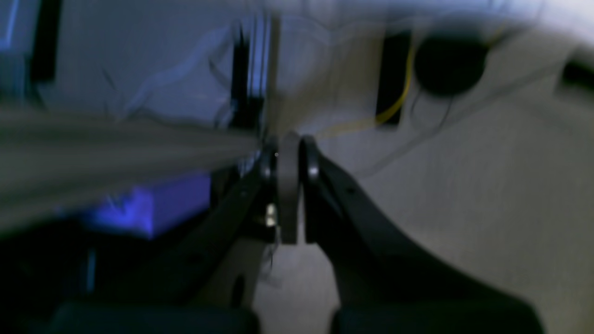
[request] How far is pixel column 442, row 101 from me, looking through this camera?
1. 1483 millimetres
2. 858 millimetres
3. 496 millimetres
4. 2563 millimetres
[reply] 2. 858 millimetres
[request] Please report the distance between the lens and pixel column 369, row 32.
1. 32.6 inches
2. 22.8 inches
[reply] 1. 32.6 inches
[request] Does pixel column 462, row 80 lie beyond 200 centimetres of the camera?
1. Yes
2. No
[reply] 2. No
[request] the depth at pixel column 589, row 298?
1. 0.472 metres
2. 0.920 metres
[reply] 2. 0.920 metres
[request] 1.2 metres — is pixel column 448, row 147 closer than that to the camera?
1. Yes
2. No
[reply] 1. Yes
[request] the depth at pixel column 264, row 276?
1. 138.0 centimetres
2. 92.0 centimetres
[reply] 2. 92.0 centimetres
